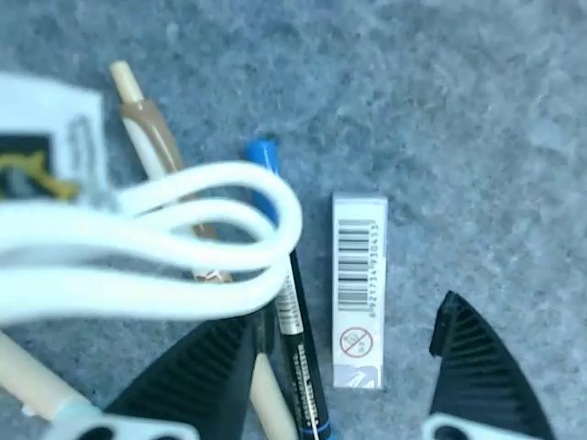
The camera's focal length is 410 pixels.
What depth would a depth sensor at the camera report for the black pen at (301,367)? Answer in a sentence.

Relative to the camera, the black pen at (301,367) sits at a depth of 13.7 cm.

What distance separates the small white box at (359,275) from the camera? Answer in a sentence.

In camera coordinates, the small white box at (359,275) has a depth of 12.4 cm.

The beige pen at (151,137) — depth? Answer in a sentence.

The picture puts the beige pen at (151,137) at a depth of 12.4 cm.

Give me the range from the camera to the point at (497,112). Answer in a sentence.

Measured from the camera, the point at (497,112) is 12.8 cm away.

